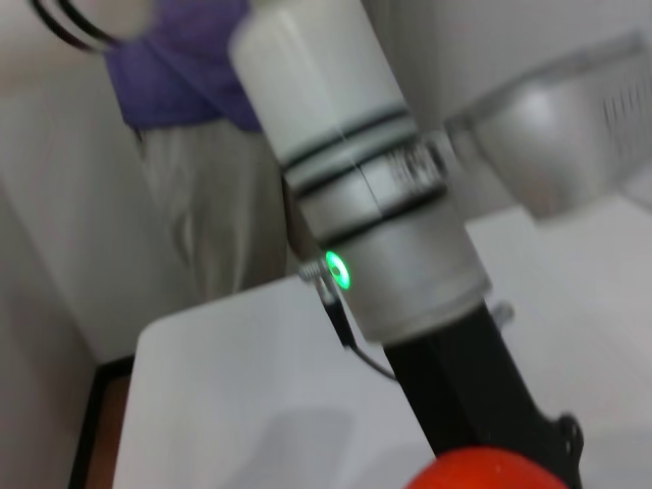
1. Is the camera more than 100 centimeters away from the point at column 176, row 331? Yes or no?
no
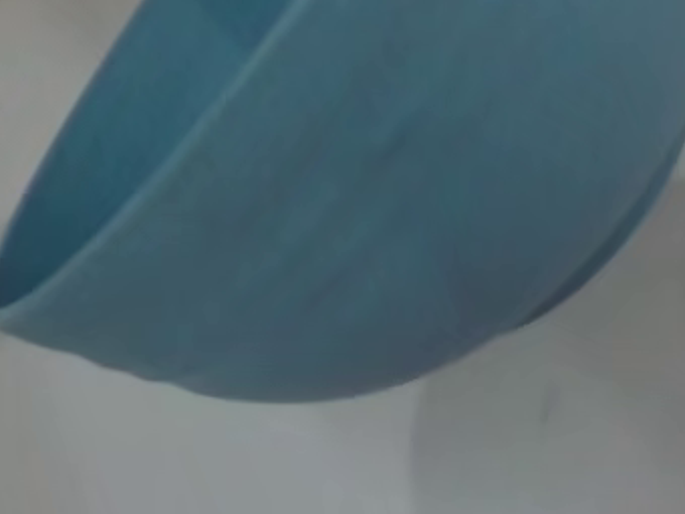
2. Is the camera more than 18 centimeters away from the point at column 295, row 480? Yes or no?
yes
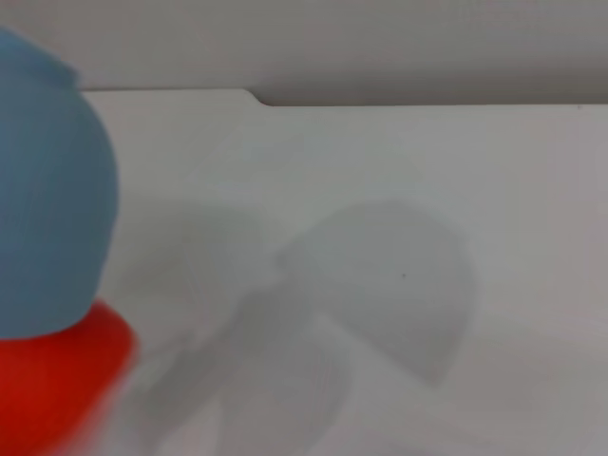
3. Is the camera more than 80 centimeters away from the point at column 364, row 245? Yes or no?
no
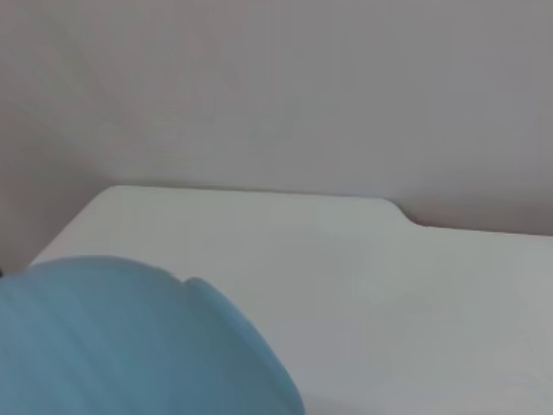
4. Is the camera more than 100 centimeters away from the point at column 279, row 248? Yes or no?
no
